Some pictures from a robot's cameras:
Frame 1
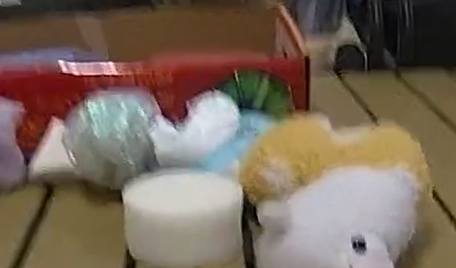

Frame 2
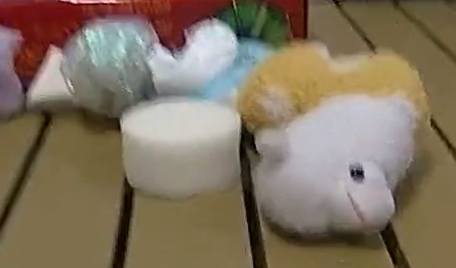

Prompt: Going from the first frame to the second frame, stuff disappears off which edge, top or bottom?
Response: top

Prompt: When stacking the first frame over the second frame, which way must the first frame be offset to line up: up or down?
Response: up

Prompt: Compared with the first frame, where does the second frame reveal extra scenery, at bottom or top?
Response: bottom

